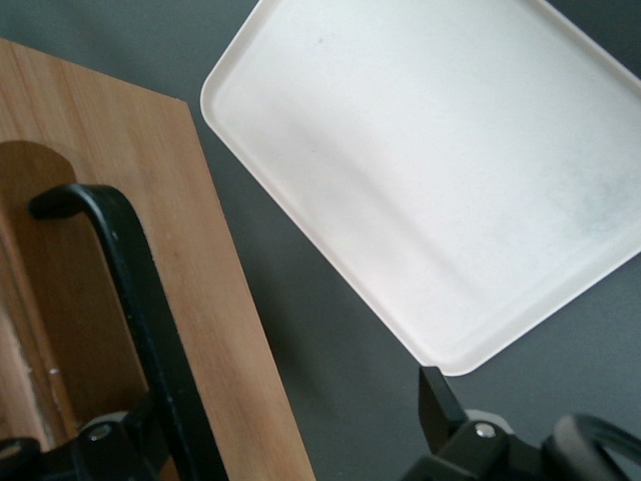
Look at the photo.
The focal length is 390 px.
The surface at x=110, y=447 lies at roughly 9.2 cm from the camera.
In camera coordinates, the handle located at x=141, y=301 has a depth of 11.2 cm.
The surface at x=129, y=142 appears at a camera distance of 19.7 cm.
The scene depth at the surface at x=237, y=107 is 39.7 cm.
